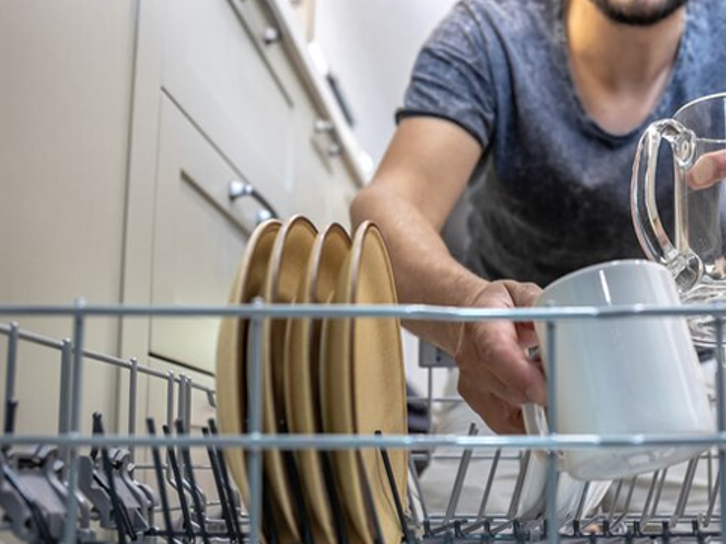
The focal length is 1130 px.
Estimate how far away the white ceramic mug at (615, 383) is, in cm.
41.7
